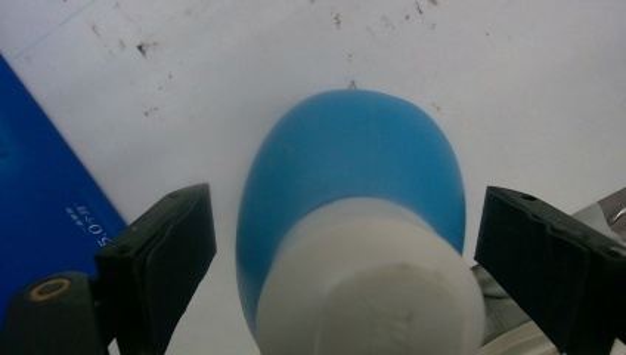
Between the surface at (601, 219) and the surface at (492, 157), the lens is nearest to the surface at (492, 157).
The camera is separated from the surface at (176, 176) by 23 centimeters.
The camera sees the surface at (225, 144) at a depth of 23 centimeters.
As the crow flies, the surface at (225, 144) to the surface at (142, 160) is 6 centimeters.
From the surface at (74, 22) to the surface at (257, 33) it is 12 centimeters.
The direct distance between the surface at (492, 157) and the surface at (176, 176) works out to 23 centimeters.
